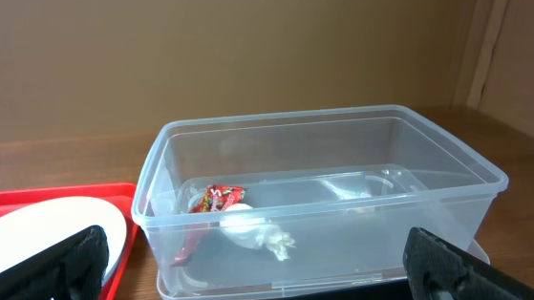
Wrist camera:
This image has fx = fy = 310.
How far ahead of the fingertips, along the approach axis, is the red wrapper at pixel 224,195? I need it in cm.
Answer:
24.9
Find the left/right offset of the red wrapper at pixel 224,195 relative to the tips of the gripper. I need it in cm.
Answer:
4.2 left
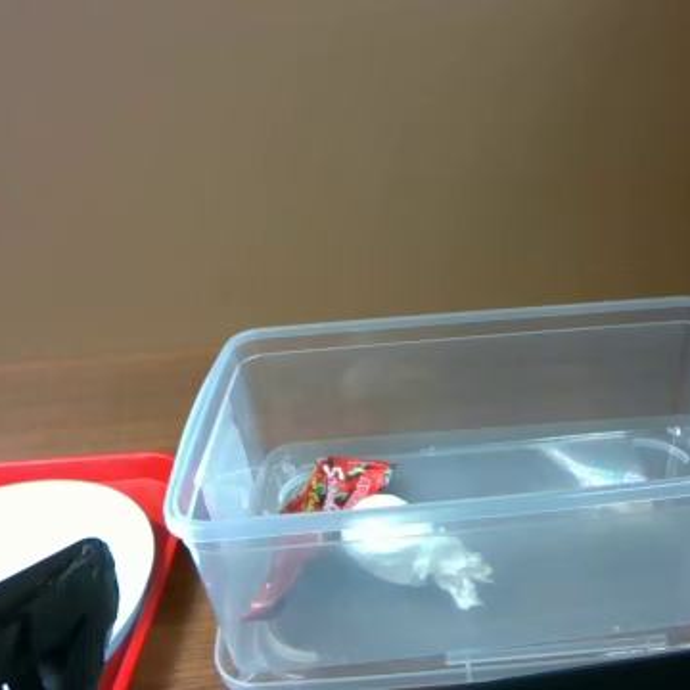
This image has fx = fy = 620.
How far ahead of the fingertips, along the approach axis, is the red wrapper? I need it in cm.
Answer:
24.9
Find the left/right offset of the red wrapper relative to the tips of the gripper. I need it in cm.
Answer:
4.2 left
